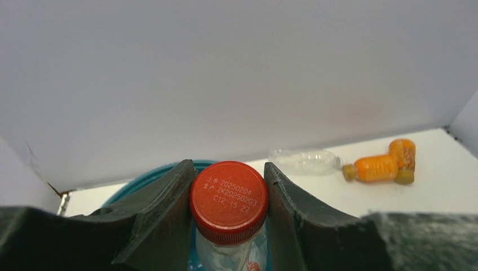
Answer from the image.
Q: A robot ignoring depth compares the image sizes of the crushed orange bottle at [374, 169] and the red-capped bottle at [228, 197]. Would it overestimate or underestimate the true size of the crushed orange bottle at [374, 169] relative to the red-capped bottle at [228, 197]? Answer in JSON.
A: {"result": "underestimate"}
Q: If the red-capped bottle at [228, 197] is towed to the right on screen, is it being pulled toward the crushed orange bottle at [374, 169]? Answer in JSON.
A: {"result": "yes"}
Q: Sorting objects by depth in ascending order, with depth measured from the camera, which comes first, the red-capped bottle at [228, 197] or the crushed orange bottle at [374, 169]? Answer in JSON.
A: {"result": "the red-capped bottle"}
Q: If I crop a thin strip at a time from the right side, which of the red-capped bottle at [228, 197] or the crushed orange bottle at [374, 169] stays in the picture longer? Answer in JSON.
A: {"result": "the red-capped bottle"}
